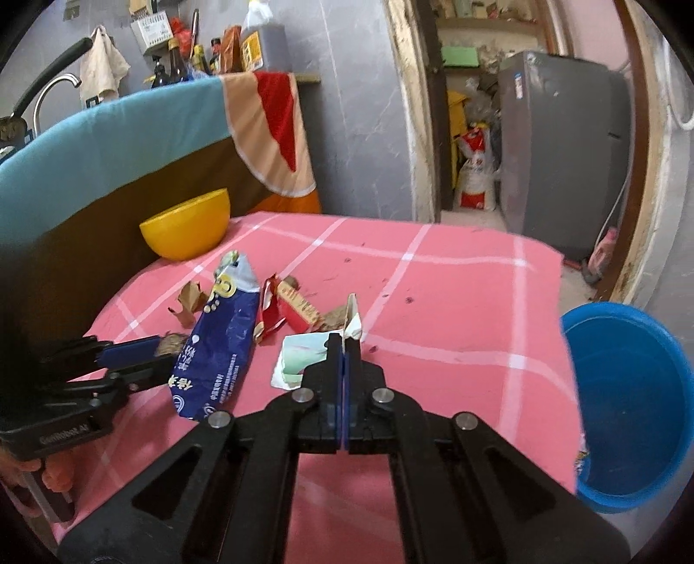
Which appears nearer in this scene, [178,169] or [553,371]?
[553,371]

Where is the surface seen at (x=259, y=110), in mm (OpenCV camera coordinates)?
(-154, -307, 410)

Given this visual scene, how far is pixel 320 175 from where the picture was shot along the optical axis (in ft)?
2.386

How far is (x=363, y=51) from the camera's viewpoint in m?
0.465

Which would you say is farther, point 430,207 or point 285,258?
point 430,207

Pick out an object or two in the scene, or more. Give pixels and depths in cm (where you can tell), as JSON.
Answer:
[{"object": "wrapper", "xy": [299, 356], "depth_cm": 12.6}, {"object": "tub", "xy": [629, 391]}]

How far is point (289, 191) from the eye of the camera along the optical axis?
544 mm

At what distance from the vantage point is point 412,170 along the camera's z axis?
0.619m

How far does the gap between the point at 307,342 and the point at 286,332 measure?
6.5cm

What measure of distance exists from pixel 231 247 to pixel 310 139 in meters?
0.498

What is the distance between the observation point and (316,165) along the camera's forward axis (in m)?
0.713

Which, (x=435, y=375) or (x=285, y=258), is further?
(x=285, y=258)

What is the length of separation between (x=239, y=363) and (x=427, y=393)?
12.0cm

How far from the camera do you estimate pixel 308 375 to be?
9.5cm

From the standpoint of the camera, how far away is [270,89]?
41.1 cm

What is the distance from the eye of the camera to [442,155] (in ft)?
4.171

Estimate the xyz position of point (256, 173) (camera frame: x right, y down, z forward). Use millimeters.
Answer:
(-165, -197, 469)

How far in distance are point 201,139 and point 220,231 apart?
6.75 inches
